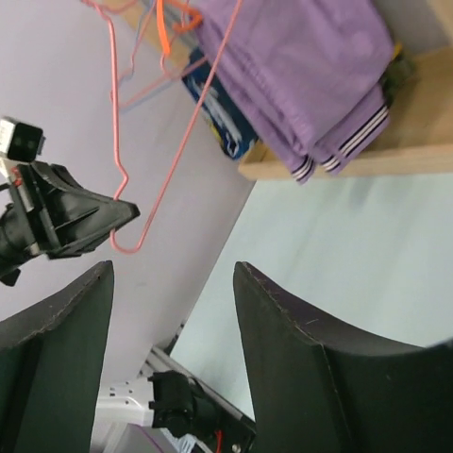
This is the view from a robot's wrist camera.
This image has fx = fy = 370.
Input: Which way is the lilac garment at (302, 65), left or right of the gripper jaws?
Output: Right, I think.
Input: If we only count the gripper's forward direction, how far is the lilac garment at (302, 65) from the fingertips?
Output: It's 399 mm.
